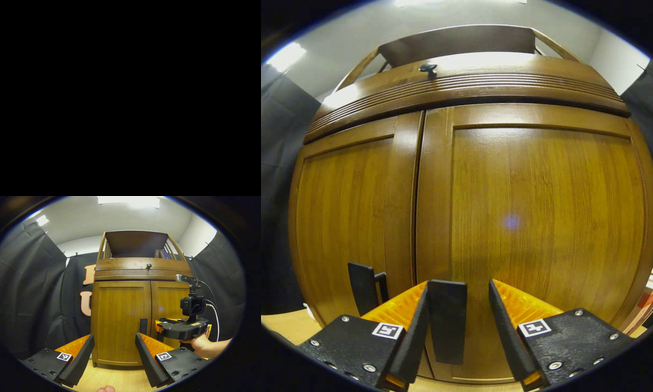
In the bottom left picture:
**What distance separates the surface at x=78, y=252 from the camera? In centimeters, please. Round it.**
Estimated at 113 cm.

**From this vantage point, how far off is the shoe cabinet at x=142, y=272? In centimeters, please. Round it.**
I'd say 38 cm.

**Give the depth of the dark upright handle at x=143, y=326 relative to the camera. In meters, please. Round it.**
The dark upright handle at x=143, y=326 sits about 0.32 m away.

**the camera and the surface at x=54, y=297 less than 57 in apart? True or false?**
true

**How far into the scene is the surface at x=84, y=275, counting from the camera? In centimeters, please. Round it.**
It's about 101 cm away.

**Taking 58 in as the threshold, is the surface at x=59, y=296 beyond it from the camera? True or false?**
false

